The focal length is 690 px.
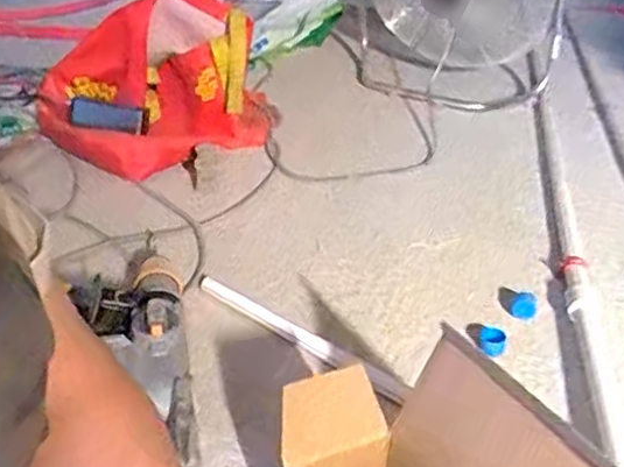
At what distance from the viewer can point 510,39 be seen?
65.07 inches

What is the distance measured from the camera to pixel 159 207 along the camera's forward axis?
105.5 cm

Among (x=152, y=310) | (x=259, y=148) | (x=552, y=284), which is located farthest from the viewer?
(x=259, y=148)

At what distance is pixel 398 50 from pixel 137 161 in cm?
69.7

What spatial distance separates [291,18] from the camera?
6.218 ft

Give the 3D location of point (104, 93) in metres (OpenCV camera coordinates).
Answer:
(-0.365, -0.246, 1.204)

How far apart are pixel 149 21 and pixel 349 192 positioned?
0.44 meters

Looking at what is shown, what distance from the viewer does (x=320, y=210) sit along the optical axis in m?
1.01

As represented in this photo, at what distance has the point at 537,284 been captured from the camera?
935 millimetres

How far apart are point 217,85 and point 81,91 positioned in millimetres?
246

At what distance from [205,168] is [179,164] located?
7.2 centimetres

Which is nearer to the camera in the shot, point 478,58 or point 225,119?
point 225,119

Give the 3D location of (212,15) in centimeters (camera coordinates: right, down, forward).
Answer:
(-16.3, -35.8, 112.8)

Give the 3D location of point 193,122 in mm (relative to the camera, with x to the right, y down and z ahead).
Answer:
(-216, -201, 1248)

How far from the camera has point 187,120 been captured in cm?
125.1

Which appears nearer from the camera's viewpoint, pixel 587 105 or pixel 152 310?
pixel 152 310

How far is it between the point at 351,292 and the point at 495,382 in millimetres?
404

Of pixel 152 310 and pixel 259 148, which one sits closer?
pixel 152 310

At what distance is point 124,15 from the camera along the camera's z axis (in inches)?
44.72

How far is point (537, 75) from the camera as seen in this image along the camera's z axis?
1.46m

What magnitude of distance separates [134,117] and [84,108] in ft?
0.29

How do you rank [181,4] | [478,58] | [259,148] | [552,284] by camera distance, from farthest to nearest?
[478,58]
[259,148]
[181,4]
[552,284]

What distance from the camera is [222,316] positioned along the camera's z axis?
815 millimetres
